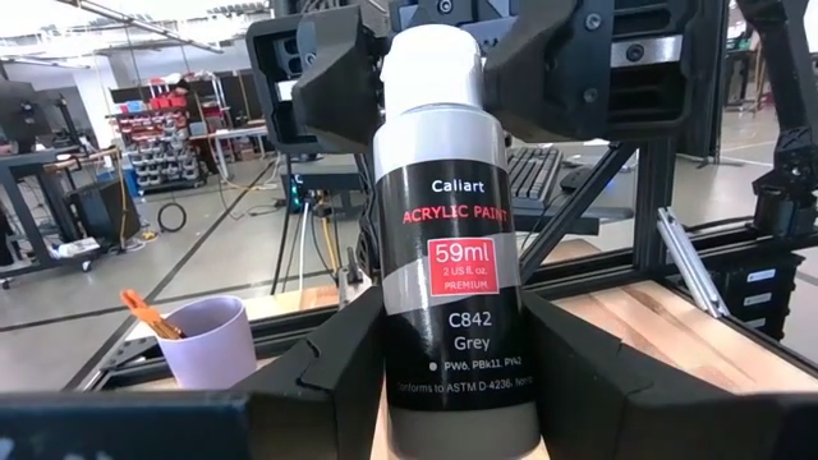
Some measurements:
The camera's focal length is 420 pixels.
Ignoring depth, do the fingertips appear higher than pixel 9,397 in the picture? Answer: Yes.
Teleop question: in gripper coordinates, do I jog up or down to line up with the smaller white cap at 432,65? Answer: up
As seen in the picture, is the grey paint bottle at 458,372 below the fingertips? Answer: Yes.
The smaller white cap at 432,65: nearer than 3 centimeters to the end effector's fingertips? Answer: No.
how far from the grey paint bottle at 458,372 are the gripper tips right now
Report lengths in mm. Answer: 28
